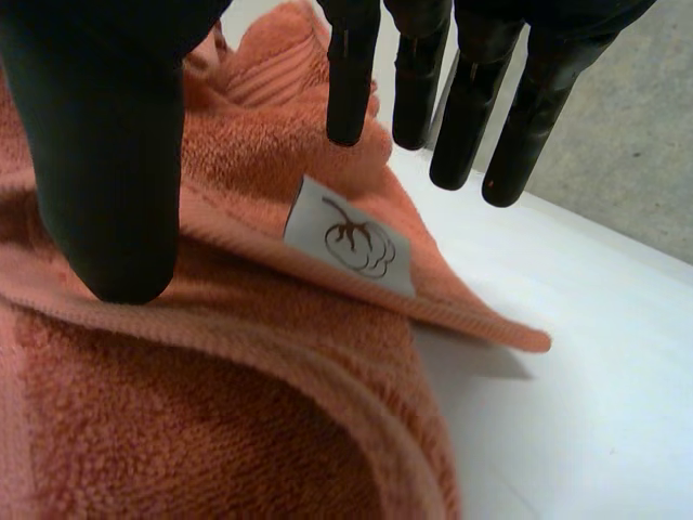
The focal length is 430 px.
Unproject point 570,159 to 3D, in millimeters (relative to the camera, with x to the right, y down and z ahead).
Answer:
(335, -142, 624)

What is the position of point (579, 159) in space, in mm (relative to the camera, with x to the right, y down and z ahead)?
(343, -140, 612)

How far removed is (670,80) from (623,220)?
17.8 cm

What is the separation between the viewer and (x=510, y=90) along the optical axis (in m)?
0.697

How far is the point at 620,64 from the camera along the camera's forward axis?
1.867ft

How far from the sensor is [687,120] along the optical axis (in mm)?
513

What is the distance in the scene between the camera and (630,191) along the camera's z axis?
0.561 meters

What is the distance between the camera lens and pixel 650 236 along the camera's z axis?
54.2 centimetres

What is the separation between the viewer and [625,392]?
22.6 centimetres

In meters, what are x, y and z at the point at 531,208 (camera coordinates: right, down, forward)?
(0.253, -0.064, 0.571)

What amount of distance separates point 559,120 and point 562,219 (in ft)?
0.584

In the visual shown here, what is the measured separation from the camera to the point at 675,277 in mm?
429

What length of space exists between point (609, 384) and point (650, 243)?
408 mm

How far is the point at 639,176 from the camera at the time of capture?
55.3cm

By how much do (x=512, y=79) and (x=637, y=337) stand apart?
0.542m

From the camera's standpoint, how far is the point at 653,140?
1.773 ft
